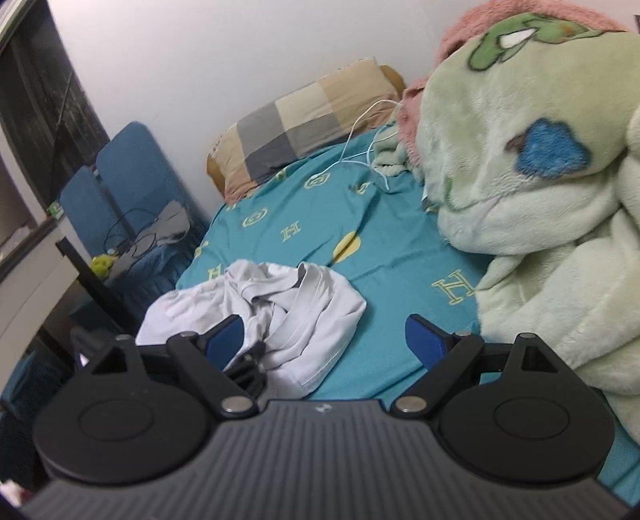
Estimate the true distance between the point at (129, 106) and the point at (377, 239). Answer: 132.1 centimetres
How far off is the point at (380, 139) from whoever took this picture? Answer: 66.9 centimetres
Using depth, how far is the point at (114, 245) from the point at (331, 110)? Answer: 116.4 centimetres
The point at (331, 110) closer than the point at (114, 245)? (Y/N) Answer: Y
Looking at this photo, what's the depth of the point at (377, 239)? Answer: 45.5 centimetres
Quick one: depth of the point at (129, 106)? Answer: 104.8 centimetres
